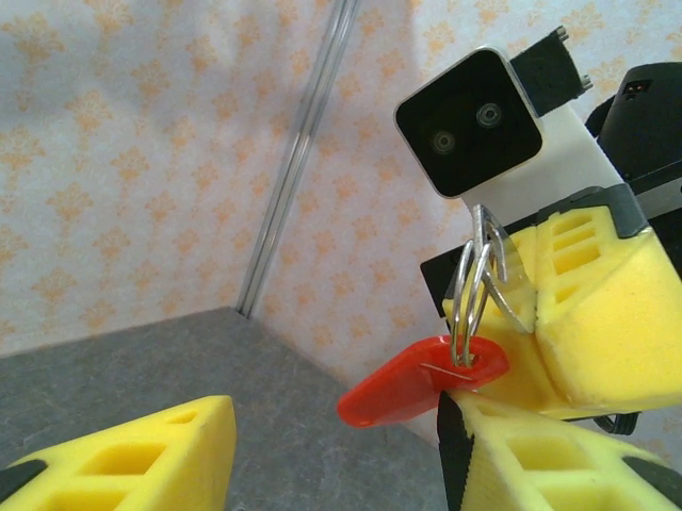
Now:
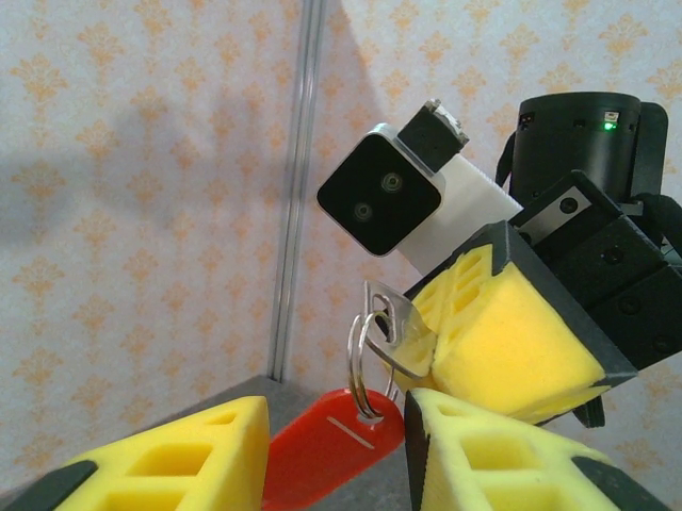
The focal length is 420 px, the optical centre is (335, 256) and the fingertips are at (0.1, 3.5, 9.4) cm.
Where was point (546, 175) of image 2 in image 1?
[644, 153]
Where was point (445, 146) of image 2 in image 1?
[562, 87]
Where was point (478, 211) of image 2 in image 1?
[567, 175]
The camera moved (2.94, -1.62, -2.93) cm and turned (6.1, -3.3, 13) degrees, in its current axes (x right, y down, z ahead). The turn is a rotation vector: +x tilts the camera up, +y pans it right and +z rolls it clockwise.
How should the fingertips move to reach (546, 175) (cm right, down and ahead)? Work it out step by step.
Same point in image 1: (644, 153)
Lens distortion: small
Without the rotation = (644, 153) rotated by (-6.1, 3.3, -13) degrees = (646, 126)
Disparity in x = 646 - 546 = 100 px
Pixels from centre = 646 - 335 = 311 px
Depth = (focal length * move right - pixels from centre * move ahead) / disparity = (420 * 2.94 - 311 * (-2.93)) / 100 = (1234.8 - (-911.23)) / 100 = 2146.03 / 100 = 21.5 cm
Right of the camera = (x - centre x) * depth / focal length = (546 - 335) * 21.5 / 420 = 10.8 cm
Down from the camera = (y - centre y) * depth / focal length = (175 - 256) * 21.5 / 420 = -4.1 cm
From the fingertips = (right, down, depth) - fingertips = (10.8, -4.1, 21.5) - (0.1, 3.5, 9.4) = (10.7, -7.6, 12.1) cm
Between the fingers? no
